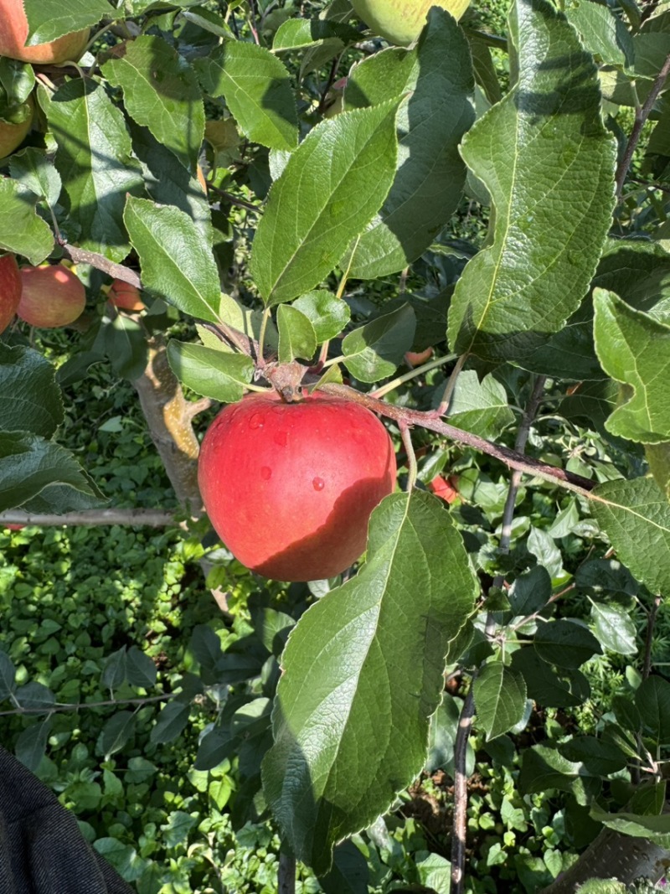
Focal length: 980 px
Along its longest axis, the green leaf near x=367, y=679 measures 5.0 inches.
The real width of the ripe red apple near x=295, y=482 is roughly 2.9 inches.
